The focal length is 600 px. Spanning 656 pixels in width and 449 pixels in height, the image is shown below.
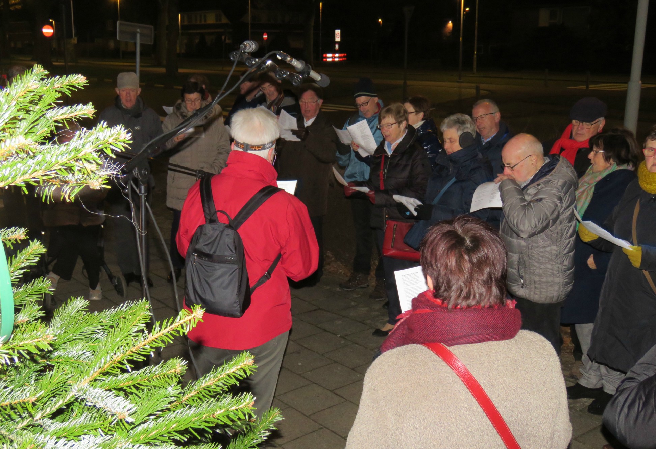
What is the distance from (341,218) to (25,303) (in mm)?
6202

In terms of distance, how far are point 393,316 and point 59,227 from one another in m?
3.31

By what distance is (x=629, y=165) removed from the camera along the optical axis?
4267 mm

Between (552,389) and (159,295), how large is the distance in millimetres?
5051

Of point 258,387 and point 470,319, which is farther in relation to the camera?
point 258,387

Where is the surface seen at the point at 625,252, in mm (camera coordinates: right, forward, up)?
(1762, 3567, -168)

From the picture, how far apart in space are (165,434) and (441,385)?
80cm

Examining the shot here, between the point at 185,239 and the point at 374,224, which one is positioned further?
the point at 374,224

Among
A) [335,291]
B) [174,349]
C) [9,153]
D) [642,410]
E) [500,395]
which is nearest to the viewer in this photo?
[9,153]

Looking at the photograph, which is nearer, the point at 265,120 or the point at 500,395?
the point at 500,395

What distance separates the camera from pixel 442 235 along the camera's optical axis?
2.01 meters

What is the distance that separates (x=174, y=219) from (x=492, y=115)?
3.23m

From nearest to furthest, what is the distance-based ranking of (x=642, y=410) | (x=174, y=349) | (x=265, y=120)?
(x=642, y=410) < (x=265, y=120) < (x=174, y=349)

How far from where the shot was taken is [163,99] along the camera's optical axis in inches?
1024

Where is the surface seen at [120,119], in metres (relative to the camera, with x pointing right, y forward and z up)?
(-2.00, 5.79, 1.01)

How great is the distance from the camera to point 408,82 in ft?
109

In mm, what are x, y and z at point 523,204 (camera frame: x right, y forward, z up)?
(1216, 3739, 122)

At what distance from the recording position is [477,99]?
80.4ft

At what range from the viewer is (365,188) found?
204 inches

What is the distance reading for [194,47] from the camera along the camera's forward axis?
71823 mm

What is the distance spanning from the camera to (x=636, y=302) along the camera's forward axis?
359 centimetres

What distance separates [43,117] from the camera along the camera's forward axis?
1086mm

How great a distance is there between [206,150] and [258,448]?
4.70 metres
